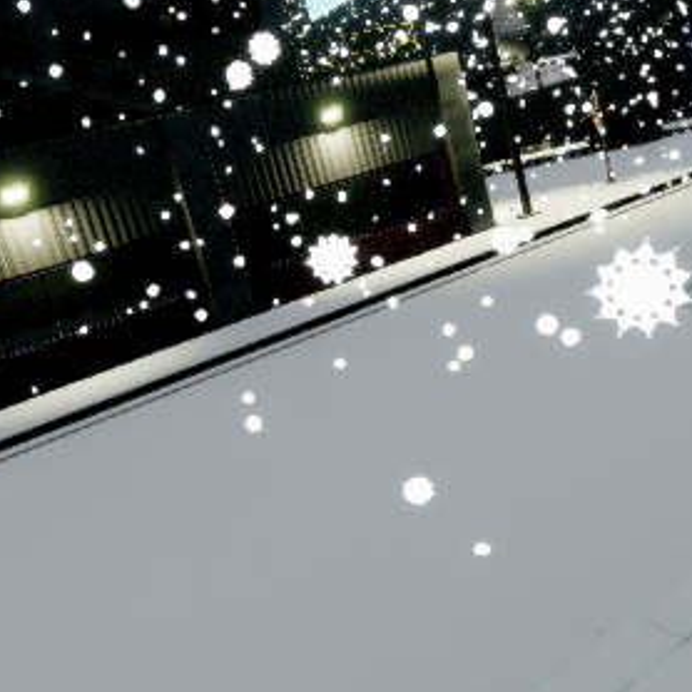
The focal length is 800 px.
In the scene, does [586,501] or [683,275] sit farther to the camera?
[586,501]

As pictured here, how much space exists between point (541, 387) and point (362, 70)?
1341cm

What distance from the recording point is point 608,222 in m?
19.7

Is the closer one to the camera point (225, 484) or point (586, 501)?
point (586, 501)

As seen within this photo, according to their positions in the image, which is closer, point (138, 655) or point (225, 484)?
point (138, 655)

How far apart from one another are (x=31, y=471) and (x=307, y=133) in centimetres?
1153

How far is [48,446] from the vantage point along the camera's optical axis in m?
13.0

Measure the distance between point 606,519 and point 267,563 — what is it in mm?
2816

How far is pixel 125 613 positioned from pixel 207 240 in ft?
41.9

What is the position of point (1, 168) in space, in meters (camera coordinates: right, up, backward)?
(-7.14, 3.66, -16.17)

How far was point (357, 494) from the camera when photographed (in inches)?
308

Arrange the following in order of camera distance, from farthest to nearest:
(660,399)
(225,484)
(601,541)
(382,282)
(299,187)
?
(299,187) > (382,282) > (225,484) > (660,399) > (601,541)

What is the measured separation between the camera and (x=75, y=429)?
44.2ft

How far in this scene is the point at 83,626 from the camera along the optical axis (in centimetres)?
661

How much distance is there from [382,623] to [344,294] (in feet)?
42.9

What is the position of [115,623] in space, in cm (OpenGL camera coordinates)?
(-193, -232, -651)

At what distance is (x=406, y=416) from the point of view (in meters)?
9.66

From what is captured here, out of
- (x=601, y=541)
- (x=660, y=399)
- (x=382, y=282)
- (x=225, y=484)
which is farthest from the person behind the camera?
(x=382, y=282)

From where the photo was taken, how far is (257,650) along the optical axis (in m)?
5.57

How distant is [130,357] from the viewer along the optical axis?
1779 cm

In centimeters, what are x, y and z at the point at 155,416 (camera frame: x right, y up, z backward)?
(-317, -118, -1300)

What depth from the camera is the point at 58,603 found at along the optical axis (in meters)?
7.16

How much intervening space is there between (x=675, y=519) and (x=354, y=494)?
3028 mm
